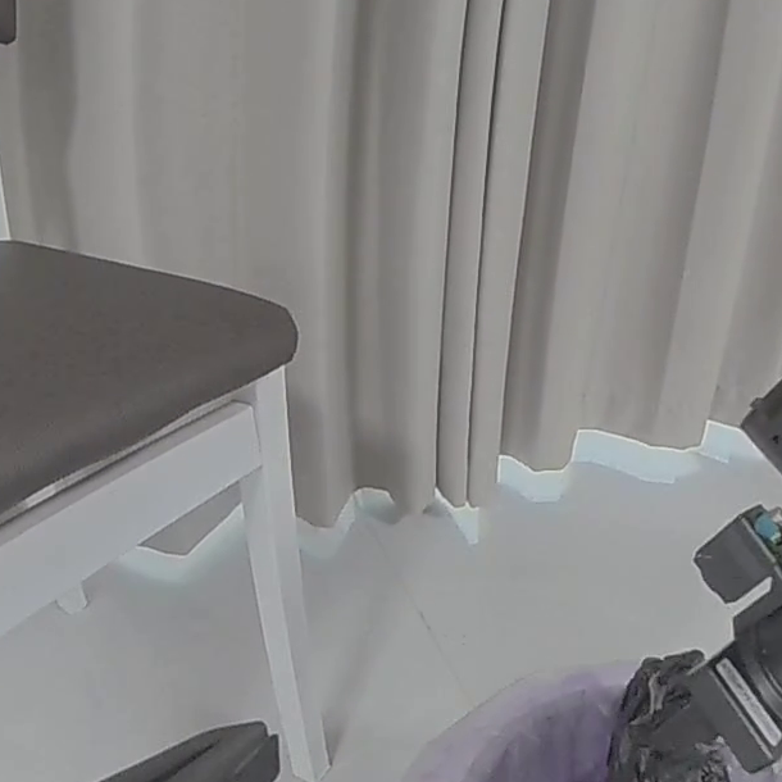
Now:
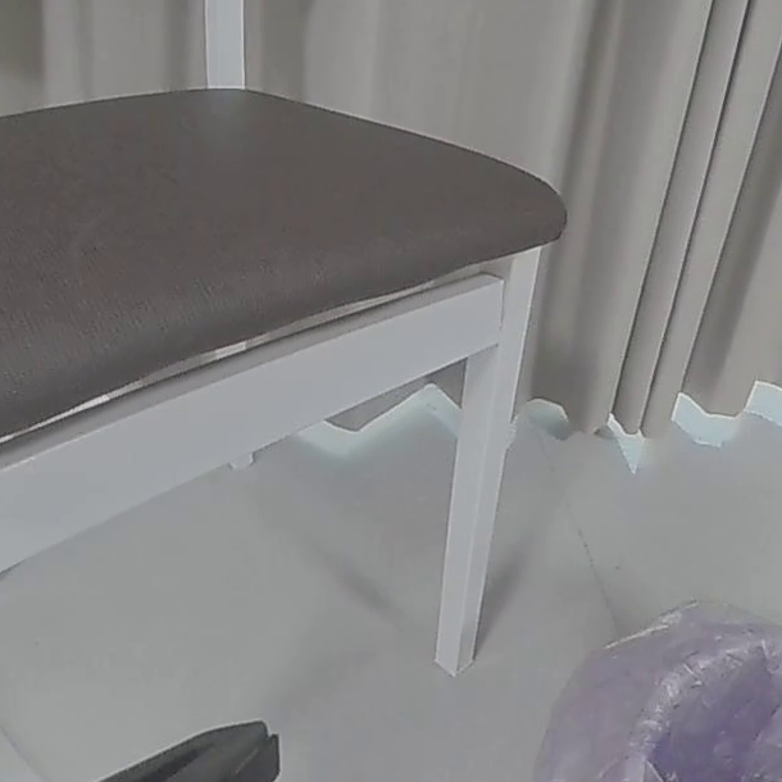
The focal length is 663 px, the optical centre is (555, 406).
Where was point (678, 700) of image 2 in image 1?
[494, 776]
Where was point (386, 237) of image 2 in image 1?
[104, 397]
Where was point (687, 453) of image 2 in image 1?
[521, 513]
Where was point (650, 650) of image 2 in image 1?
[464, 731]
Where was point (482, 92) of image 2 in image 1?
[249, 199]
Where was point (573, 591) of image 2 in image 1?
[422, 674]
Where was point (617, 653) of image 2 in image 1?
[436, 739]
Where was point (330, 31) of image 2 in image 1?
[89, 162]
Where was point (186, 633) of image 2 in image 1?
out of view
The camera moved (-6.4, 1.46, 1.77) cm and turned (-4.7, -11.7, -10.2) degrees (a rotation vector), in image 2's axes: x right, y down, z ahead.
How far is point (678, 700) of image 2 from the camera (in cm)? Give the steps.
In image 1: (494, 776)
Lens distortion: too large to triangulate
Estimated depth ≈ 34.4 cm
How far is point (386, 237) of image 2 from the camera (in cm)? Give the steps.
In image 1: (104, 397)
Lens distortion: too large to triangulate
Estimated depth ≈ 26.5 cm
